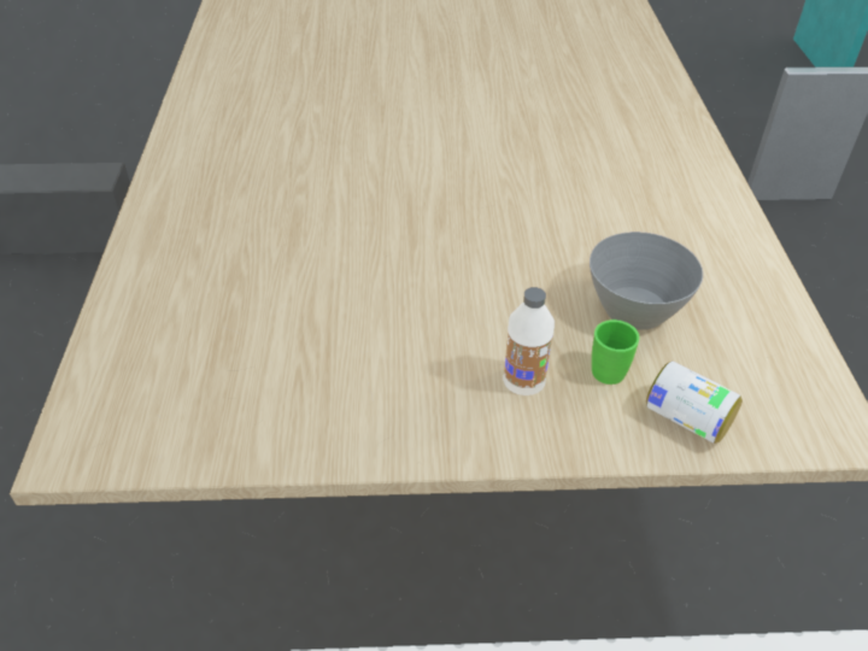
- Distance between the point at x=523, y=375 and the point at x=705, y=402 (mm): 248
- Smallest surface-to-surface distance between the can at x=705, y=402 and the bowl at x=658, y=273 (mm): 91
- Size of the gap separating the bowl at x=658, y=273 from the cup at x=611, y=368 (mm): 38
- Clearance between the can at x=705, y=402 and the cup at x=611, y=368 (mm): 46
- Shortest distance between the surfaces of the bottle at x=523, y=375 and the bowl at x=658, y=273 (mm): 130
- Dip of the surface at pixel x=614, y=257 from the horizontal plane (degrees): 68
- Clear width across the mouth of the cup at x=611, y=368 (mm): 57
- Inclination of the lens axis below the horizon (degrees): 44
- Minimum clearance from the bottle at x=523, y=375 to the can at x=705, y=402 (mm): 144
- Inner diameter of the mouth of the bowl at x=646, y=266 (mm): 170
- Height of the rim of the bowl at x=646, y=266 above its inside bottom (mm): 87
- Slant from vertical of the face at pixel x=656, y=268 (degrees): 25
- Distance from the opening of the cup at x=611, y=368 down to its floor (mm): 72
